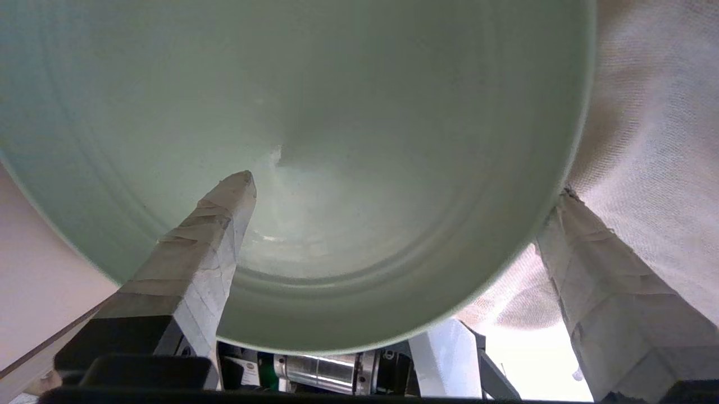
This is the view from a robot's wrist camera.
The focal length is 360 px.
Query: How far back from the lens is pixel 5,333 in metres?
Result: ~0.258 m
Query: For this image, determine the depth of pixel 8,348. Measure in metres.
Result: ~0.247 m
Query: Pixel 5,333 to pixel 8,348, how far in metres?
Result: ~0.018 m
